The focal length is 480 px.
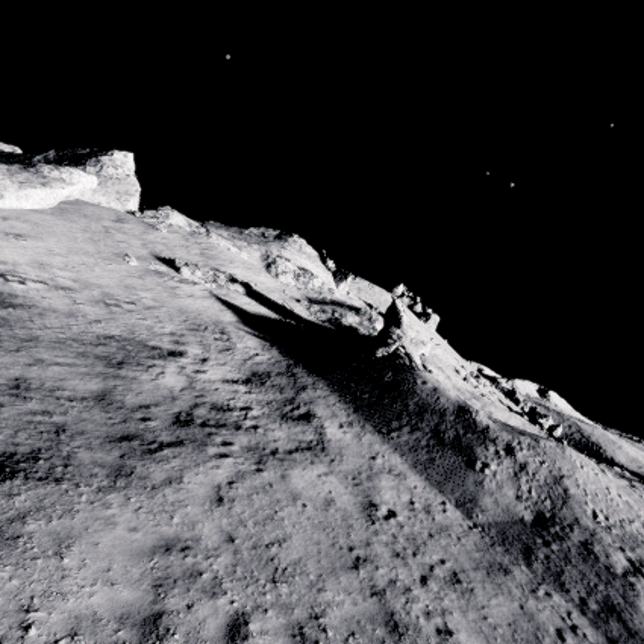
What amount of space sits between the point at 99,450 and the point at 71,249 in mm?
19053

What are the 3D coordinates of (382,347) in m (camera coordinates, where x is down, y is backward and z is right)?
(1.37, -27.36, 3.37)

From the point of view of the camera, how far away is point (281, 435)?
1600cm

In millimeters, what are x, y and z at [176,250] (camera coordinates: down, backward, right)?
(-5484, -36414, -11087)

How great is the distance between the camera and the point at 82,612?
19.9ft

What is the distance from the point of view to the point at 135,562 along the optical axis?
738cm

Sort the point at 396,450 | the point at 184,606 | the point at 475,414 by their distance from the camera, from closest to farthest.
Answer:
the point at 184,606
the point at 396,450
the point at 475,414

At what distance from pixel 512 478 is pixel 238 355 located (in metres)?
12.7

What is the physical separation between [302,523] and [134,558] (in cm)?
417

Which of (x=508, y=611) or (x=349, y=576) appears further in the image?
(x=508, y=611)

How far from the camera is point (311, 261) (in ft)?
171

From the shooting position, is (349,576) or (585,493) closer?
(349,576)

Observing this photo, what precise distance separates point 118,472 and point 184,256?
1103 inches

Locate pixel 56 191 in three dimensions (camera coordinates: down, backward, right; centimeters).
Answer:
(-876, -3158, -1775)

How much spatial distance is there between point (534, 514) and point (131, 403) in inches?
525

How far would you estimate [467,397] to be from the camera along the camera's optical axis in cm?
3440

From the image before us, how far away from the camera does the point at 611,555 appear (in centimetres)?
1538

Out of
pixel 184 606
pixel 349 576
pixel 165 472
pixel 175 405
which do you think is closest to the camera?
pixel 184 606

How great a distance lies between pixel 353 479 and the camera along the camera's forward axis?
47.8 feet

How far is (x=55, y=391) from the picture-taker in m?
12.4

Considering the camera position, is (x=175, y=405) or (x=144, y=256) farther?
(x=144, y=256)

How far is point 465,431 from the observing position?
21.0m

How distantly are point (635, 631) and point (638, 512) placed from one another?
31.2 ft
